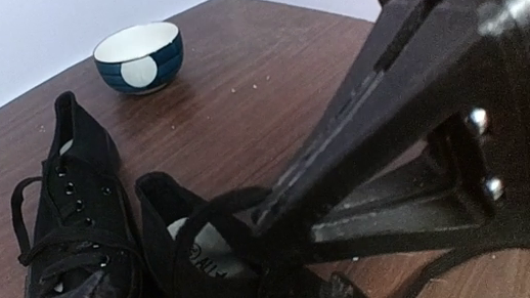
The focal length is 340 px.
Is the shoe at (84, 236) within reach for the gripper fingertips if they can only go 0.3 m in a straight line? Yes
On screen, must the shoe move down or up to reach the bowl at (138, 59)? Up
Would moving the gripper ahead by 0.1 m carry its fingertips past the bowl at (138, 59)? No
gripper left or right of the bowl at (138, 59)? Right
